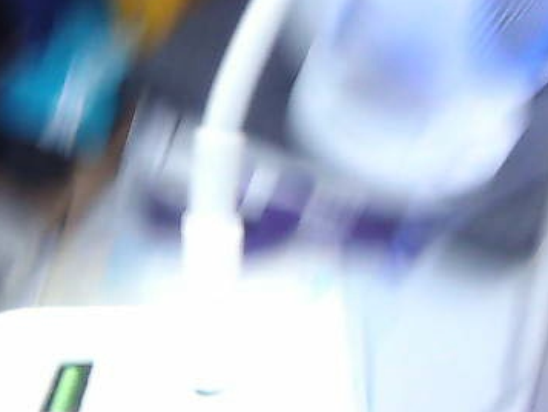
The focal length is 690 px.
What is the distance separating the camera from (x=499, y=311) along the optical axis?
2.039ft

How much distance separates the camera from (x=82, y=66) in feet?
2.376

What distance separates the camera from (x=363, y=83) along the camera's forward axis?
0.590 m

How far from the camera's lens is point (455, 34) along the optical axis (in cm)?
45.7

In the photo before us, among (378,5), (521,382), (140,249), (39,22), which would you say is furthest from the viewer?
(39,22)

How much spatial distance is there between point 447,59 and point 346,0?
3.36 inches

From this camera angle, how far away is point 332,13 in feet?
1.709

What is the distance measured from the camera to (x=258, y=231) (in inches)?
24.83

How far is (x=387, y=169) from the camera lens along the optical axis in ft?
1.952

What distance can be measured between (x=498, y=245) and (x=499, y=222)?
23 mm

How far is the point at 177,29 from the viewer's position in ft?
2.368

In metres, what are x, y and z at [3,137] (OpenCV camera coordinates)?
(-0.268, -0.068, 0.677)

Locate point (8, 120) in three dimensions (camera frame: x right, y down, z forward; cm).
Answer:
(-27.0, -8.7, 69.4)

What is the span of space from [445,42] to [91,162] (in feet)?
1.268

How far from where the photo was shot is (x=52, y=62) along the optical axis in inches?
28.97

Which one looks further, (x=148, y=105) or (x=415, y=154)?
(x=148, y=105)

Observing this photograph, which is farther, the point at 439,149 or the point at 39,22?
the point at 39,22

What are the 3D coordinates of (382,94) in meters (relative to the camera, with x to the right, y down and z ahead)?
(0.091, -0.094, 0.596)

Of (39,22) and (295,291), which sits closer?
(295,291)

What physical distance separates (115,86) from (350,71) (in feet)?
0.909

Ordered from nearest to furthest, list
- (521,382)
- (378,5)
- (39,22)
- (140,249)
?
1. (378,5)
2. (521,382)
3. (140,249)
4. (39,22)

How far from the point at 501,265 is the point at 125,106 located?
40.8 centimetres

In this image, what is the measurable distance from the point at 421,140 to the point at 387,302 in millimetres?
145
